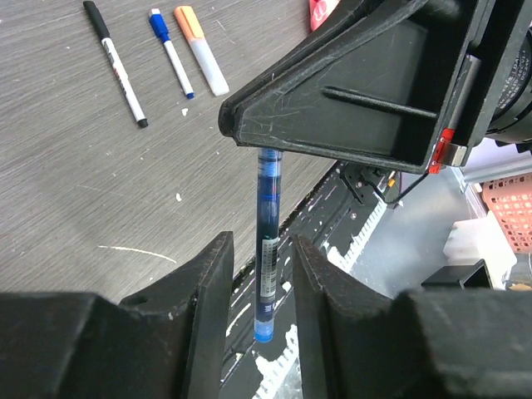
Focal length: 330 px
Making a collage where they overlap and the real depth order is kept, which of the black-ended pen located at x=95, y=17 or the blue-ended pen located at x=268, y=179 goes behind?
The black-ended pen
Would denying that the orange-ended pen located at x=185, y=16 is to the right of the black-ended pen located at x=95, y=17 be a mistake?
Yes
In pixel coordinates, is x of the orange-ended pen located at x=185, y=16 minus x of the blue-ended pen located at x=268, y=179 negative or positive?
Negative
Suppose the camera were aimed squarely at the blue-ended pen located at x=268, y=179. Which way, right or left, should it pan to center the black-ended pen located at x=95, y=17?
Left
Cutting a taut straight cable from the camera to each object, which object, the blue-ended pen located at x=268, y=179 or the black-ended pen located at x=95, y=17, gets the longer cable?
The black-ended pen
